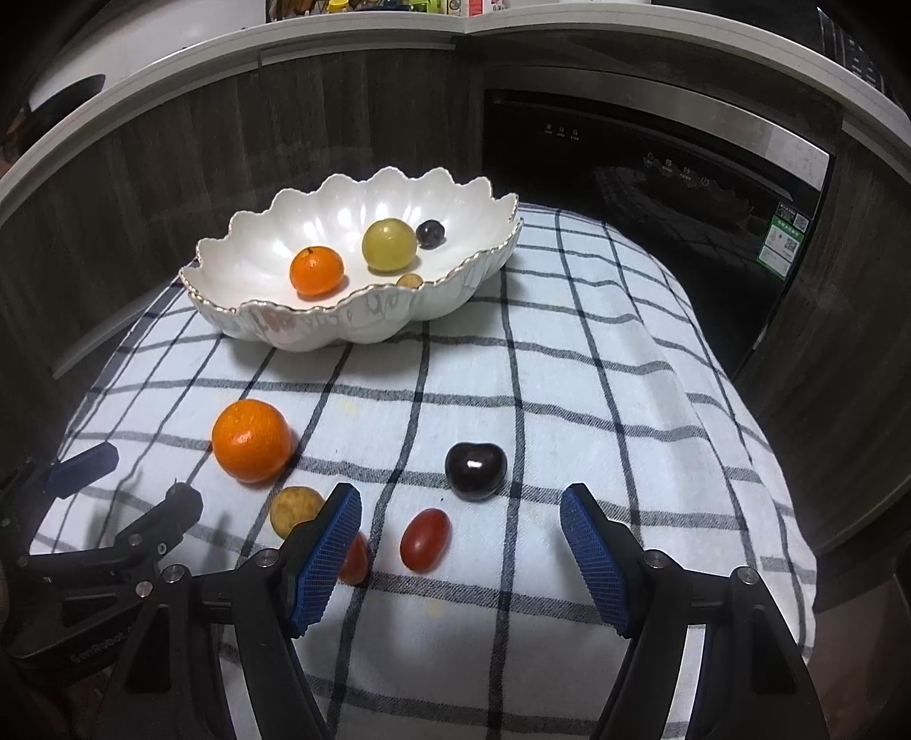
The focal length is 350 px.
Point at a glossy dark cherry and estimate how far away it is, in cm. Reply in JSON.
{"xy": [476, 468], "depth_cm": 15.2}
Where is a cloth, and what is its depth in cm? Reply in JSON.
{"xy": [577, 361], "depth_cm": 22.2}
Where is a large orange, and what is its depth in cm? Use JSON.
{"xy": [251, 438], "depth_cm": 14.7}
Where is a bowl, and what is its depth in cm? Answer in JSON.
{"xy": [235, 281], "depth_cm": 26.1}
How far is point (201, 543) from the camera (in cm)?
13.4
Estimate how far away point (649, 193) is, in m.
0.372
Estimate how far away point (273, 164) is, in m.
0.427
